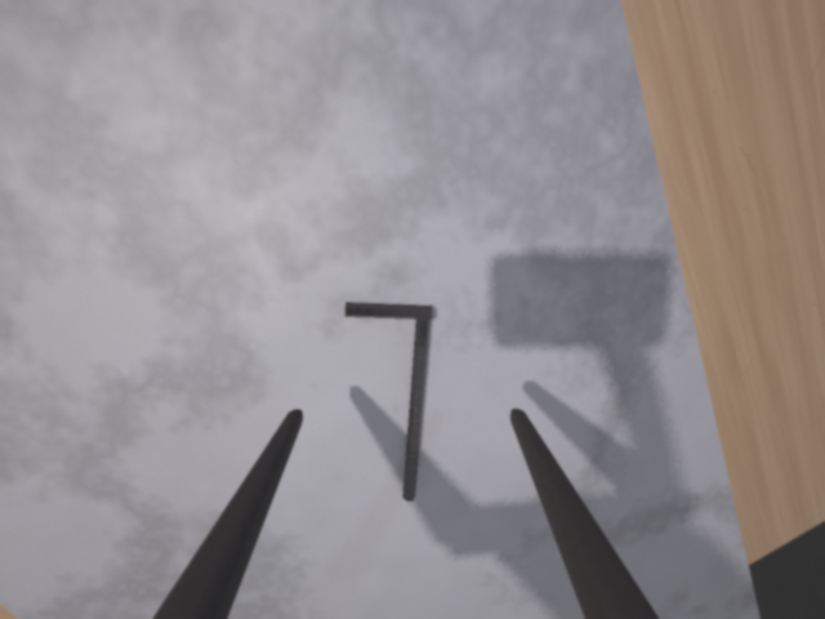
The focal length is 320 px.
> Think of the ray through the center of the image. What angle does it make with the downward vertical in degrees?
16
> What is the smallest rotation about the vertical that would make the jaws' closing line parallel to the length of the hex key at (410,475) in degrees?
86
